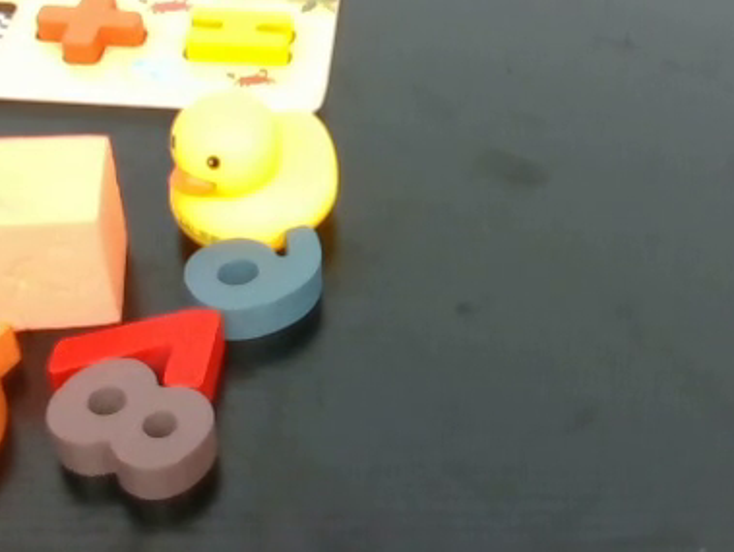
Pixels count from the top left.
(1) what is distance between pixel (622,498) and the duck @ (248,169)
Round it.
Solution: ~12 cm
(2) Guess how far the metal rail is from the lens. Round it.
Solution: Metal rail not found
